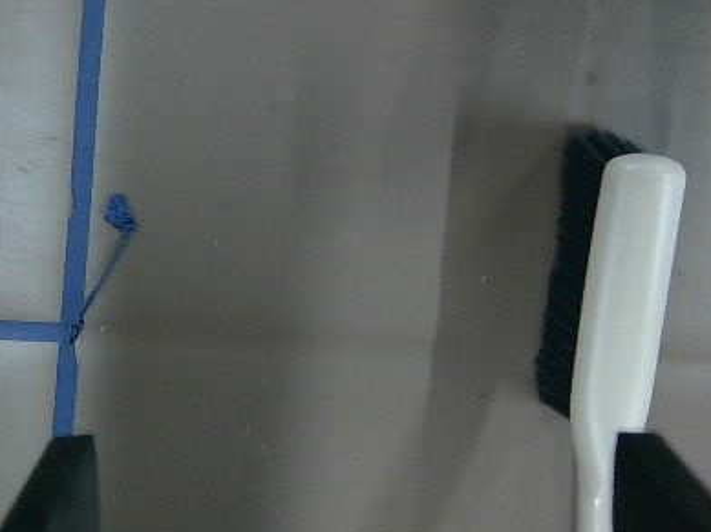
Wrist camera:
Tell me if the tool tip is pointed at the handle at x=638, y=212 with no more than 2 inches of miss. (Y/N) N.
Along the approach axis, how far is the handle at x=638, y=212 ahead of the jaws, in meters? Around 0.217 meters.
